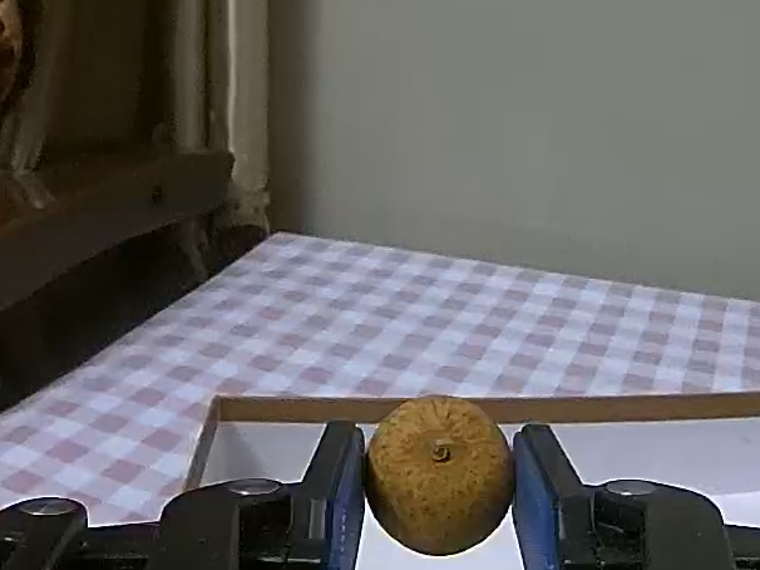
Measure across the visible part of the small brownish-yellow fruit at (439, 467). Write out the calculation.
Actual size ≈ 2.5 cm
Edge pixels: (439, 397), (439, 554)
Apparent size = 554 − 397 = 157 px
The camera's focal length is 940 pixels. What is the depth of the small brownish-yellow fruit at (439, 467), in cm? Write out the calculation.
Depth = focal length × actual size ÷ apparent size = 940 × 2.5 ÷ 157 = 15.0 cm
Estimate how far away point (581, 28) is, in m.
0.619
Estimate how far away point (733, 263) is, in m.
0.620
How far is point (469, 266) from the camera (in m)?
0.619
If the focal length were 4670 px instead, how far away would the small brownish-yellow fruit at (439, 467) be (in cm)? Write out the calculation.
Depth = focal length × actual size ÷ apparent size = 4670 × 2.5 ÷ 157 = 74.4 cm
